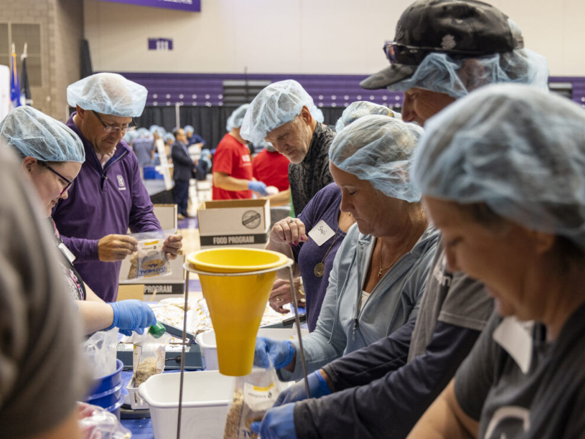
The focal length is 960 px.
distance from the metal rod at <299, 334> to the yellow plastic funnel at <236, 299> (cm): 26
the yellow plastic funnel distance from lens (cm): 180
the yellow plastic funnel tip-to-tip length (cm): 24
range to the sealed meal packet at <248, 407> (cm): 196
